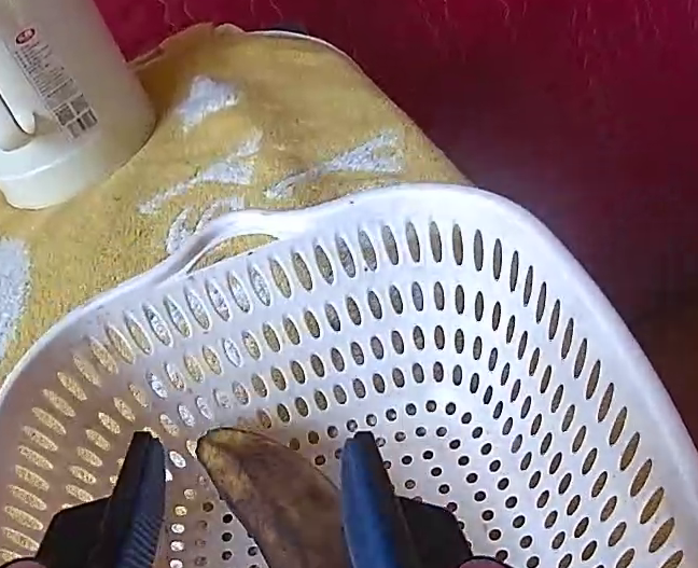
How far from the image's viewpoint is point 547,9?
80.9cm

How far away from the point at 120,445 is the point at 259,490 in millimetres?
56

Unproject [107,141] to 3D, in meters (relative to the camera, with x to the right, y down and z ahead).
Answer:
(-0.154, -0.093, 0.401)

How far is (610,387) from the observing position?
0.142m

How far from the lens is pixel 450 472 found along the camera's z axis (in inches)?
7.97

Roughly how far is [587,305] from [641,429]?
0.105ft

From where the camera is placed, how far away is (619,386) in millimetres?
137

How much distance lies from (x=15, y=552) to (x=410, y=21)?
0.780 meters

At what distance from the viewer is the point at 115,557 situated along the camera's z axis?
0.080m

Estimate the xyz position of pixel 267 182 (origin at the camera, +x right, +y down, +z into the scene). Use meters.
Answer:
(-0.041, -0.052, 0.338)

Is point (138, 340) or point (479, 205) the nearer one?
point (479, 205)

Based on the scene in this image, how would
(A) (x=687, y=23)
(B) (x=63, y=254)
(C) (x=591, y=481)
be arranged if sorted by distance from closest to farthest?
1. (C) (x=591, y=481)
2. (B) (x=63, y=254)
3. (A) (x=687, y=23)

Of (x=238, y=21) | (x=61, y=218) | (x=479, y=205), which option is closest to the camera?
(x=479, y=205)

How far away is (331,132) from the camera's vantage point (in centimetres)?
37.2

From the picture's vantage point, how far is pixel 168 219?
346 millimetres

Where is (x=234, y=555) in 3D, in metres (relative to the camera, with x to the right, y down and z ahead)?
(-0.035, 0.087, 0.198)

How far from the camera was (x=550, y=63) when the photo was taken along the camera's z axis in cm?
84.0

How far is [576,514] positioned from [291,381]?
0.100m

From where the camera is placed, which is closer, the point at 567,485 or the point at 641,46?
the point at 567,485

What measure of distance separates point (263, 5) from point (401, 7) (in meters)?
0.173

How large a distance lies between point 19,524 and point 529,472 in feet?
0.477

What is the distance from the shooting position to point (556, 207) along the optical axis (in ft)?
3.059
